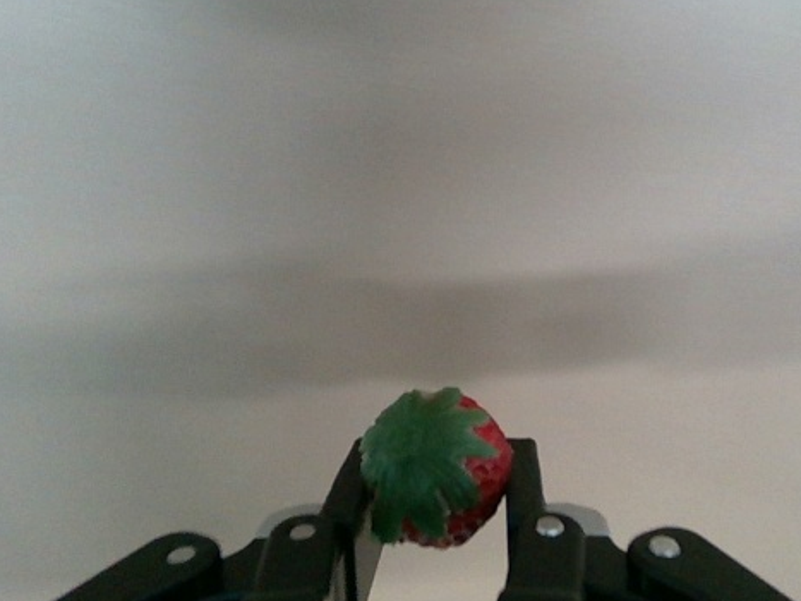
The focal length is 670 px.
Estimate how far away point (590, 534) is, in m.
0.126
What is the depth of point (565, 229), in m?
0.195
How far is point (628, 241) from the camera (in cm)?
19.5
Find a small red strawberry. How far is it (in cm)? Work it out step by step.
Pixel: (427, 464)
Edges: (430, 392), (444, 546)
Size in the image = √((444 − 430)² + (546 − 392)²) = 155 px
Actual size ≈ 3.2 cm
Depth = focal length × actual size ÷ size in the image = 670 × 3.2 ÷ 155 = 13.8 cm
